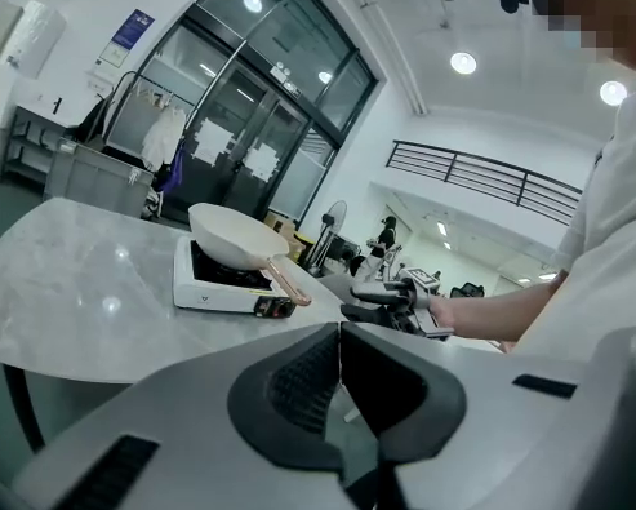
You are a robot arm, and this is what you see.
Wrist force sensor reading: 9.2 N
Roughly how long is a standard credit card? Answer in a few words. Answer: About 8.6 centimetres.
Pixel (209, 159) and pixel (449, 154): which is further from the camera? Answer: pixel (449, 154)
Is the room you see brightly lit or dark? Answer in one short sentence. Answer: The room is brightly lit, with several ceiling lights switched on.
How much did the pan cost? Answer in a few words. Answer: Can't tell from the photo.
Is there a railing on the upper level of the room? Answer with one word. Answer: Yes
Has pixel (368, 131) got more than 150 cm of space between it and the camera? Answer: yes
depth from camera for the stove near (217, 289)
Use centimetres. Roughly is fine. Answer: about 41 cm
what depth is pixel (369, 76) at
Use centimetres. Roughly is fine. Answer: about 315 cm
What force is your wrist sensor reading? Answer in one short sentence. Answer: My wrist sensor is reading 9.2 N.
